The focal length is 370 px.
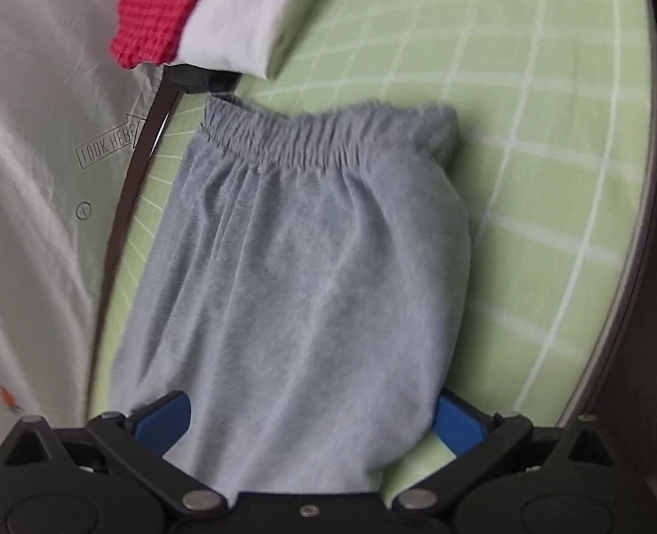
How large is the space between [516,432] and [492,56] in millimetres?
174

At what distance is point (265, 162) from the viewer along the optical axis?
0.828ft

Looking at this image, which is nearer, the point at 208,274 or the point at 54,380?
the point at 208,274

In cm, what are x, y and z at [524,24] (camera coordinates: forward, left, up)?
(14.2, -10.3, 13.0)

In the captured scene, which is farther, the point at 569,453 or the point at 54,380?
the point at 54,380

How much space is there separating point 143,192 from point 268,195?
432 millimetres

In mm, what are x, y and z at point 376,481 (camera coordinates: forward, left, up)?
(142, -22, -94)

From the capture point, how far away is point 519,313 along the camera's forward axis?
132 mm

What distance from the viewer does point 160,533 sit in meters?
0.04

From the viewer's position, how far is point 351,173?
0.19 m

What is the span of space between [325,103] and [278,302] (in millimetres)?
142

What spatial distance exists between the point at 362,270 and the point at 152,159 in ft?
1.79

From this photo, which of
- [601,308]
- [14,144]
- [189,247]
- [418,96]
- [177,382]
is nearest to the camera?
[601,308]

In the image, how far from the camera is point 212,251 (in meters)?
0.27

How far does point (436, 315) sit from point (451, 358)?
27mm

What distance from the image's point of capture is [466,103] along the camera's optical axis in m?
0.16

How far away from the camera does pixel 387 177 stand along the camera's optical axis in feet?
0.49

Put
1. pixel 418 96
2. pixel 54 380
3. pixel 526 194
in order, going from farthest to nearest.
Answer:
1. pixel 54 380
2. pixel 418 96
3. pixel 526 194

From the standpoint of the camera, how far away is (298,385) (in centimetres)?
18.6

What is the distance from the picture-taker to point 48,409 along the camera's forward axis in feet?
1.80

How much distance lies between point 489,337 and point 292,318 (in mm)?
115

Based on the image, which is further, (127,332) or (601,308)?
(127,332)

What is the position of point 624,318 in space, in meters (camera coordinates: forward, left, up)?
(0.101, -0.108, -0.015)
